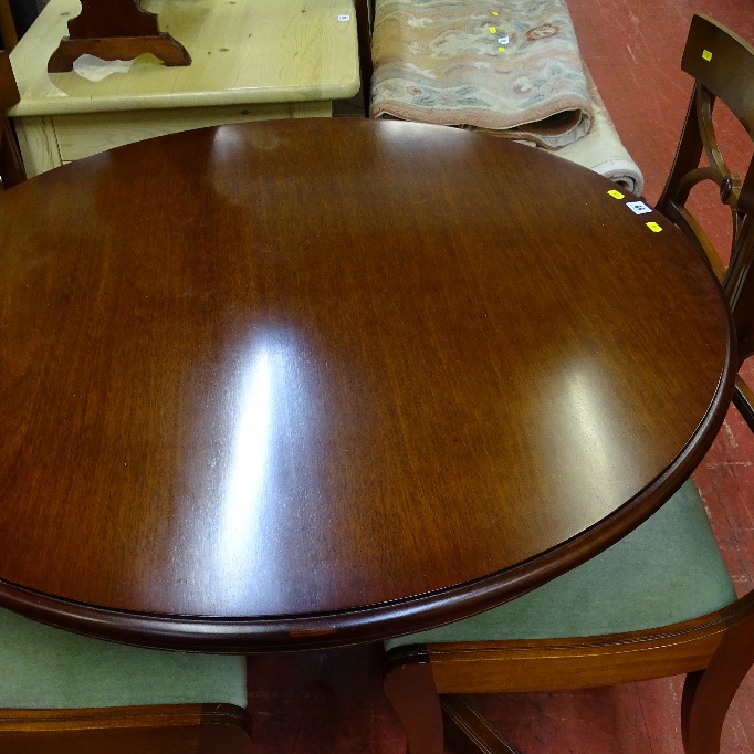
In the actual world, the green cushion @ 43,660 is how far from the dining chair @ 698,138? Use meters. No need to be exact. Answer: 1.3
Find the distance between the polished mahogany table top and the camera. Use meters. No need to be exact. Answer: 1.6
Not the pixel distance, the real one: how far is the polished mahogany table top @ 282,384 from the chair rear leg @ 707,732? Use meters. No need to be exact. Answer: 0.8
